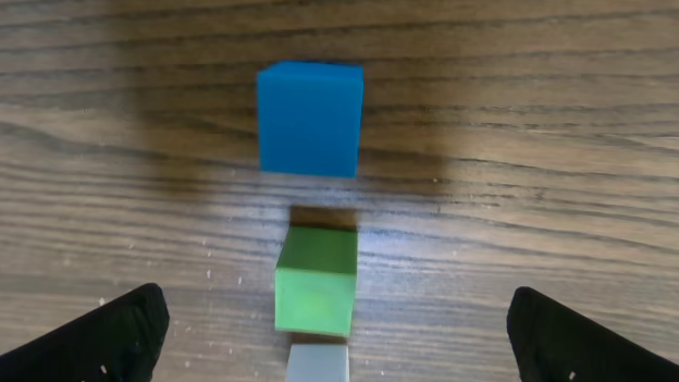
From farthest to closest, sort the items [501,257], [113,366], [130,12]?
[501,257]
[130,12]
[113,366]

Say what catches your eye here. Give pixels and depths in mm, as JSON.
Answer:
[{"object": "blue cube", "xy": [310, 116], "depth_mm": 91}]

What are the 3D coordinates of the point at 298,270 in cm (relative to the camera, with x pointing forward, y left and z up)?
(11.1, 1.3, -2.5)

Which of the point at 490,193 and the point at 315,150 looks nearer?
the point at 315,150

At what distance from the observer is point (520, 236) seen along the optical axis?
0.432ft

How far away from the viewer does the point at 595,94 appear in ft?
0.364

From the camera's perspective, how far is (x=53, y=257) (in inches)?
5.68

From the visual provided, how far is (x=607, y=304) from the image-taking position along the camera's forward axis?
0.144m

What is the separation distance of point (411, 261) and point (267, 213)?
58 millimetres

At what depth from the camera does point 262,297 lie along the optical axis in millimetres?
149

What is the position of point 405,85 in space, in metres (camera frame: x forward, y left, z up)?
(0.111, -0.020, 0.033)

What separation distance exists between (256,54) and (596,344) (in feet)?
0.363

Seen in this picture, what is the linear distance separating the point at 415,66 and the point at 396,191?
4.2 cm

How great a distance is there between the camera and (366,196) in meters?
0.127

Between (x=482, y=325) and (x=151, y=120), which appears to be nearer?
(x=151, y=120)

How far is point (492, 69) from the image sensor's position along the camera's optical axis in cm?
10.9

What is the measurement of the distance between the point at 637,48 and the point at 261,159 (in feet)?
0.376

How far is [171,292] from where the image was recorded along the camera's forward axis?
0.150 metres
